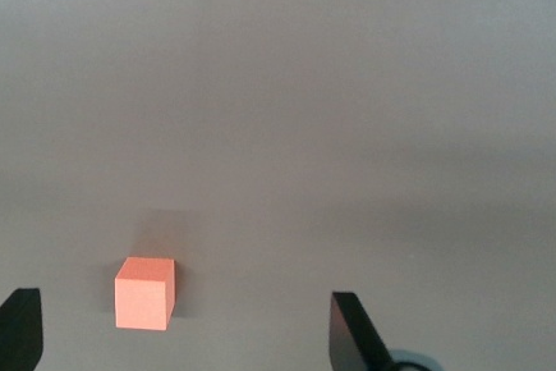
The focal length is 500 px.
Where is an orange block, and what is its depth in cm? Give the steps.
Position in the image: (145, 282)
Opposite edges: (145, 259), (145, 329)
Size in pixels = 329 - 259 = 70 px
True size ≈ 8.2 cm
Depth = focal length * true size / size in pixels = 500 * 8.2 / 70 = 58.6 cm
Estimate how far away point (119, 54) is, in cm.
58.0
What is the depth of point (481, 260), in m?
0.599
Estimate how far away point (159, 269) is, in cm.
60.8
